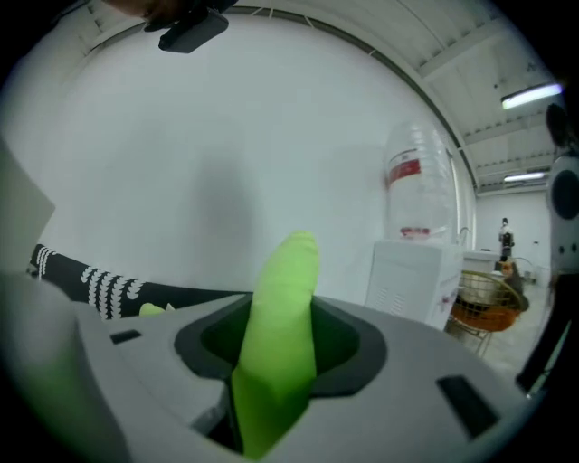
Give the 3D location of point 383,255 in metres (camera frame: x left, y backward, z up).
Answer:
(-0.397, -0.465, -0.092)

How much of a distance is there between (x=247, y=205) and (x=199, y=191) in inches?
6.77

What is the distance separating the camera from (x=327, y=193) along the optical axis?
0.47 m

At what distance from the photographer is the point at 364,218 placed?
0.51 meters

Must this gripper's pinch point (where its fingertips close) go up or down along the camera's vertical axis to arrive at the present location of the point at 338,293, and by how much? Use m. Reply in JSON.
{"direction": "down", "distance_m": 0.192}

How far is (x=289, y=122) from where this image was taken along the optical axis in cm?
46.6

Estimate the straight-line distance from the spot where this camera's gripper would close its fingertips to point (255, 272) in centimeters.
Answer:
33.5

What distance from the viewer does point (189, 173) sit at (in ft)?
1.31

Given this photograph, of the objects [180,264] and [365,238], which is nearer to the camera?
[180,264]

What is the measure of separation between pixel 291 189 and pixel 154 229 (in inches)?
19.36

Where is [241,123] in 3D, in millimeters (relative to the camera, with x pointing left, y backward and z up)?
(158, -435, 420)

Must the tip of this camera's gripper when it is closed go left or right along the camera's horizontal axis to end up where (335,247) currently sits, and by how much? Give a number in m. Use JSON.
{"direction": "right", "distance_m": 0.201}

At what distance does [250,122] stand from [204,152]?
208 mm

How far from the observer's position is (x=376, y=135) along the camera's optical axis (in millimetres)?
538

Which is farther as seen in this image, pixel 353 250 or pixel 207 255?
pixel 353 250

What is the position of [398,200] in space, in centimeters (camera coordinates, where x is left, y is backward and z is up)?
(-46.7, -44.7, 12.9)

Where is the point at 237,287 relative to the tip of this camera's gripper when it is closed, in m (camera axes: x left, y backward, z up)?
(0.136, -0.303, -0.123)

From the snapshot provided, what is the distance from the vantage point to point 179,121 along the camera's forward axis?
1.277 ft

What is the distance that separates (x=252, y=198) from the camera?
0.43 m

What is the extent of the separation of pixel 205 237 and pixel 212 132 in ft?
1.29

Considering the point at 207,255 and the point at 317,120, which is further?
the point at 317,120

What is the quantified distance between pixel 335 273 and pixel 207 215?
493 millimetres

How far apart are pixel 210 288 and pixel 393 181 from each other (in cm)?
80.1

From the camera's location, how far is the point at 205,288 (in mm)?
389

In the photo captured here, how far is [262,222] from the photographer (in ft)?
1.41
